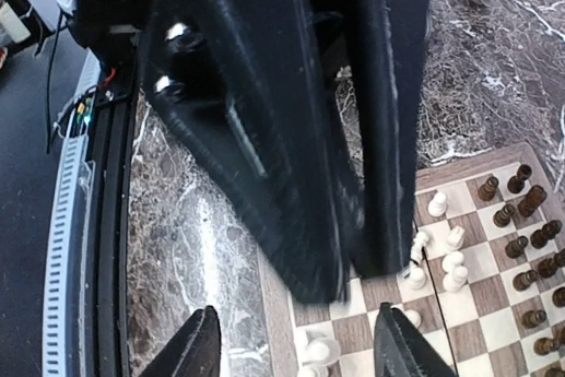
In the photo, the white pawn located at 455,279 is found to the right of the gripper.
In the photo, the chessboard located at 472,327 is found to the right of the gripper.
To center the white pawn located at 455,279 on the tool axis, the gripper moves 0.122 m right and 0.122 m down.
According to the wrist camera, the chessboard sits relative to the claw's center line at 0.158 m down.
